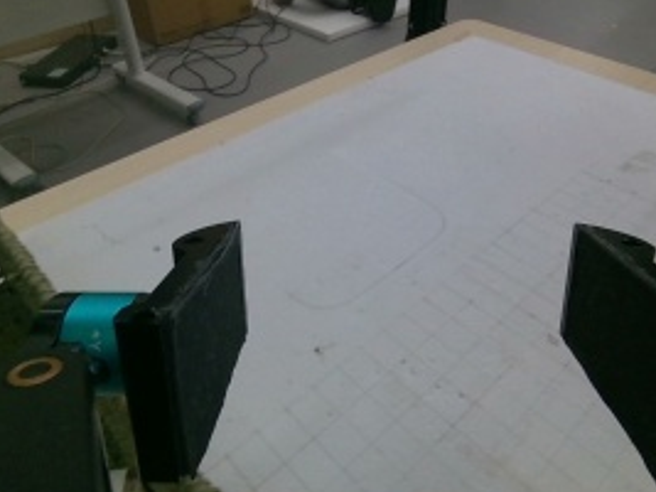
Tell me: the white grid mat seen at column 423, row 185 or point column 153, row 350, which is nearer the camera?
Point column 153, row 350
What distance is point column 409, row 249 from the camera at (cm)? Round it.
39 centimeters
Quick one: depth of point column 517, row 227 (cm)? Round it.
41 centimeters
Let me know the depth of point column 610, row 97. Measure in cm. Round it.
56 centimeters
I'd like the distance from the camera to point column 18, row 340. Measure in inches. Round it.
13 inches
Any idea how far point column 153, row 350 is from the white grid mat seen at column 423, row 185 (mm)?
399 millimeters
